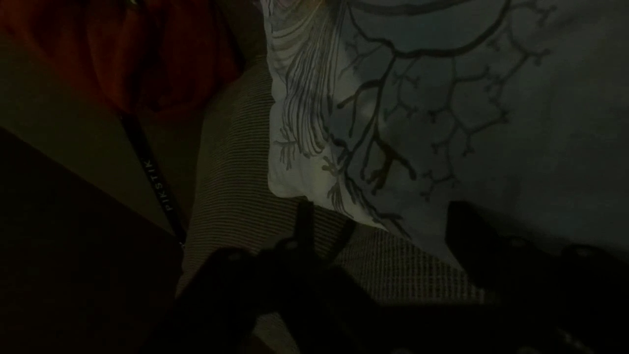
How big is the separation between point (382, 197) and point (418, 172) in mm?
33

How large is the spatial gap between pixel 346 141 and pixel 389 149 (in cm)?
4.2

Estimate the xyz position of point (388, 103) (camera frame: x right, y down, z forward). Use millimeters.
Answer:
(37, -39, 187)

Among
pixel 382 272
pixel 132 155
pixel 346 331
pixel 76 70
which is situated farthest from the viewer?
pixel 132 155

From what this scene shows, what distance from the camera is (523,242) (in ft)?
0.40

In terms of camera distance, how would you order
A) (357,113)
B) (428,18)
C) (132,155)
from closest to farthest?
(428,18), (357,113), (132,155)

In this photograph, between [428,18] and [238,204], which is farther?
[238,204]

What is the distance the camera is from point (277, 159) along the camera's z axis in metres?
0.38

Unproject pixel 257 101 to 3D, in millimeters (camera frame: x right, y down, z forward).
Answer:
(-94, -126, 580)

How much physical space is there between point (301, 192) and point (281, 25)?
0.497 feet

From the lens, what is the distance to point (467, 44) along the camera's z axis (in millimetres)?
150

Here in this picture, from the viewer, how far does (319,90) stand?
0.26 m

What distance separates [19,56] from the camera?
2.309 feet

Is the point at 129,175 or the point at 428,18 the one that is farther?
the point at 129,175

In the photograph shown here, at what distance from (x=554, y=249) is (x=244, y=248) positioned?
1.446 ft

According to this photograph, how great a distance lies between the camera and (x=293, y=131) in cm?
32.1

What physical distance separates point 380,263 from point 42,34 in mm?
697

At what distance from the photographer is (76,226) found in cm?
89.5

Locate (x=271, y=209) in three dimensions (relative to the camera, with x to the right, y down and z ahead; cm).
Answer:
(-6.0, 4.1, 48.9)

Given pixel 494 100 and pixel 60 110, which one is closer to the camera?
pixel 494 100

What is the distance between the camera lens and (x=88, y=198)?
90.1 centimetres

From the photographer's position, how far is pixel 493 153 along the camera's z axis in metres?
0.14

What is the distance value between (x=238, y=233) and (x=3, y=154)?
659mm
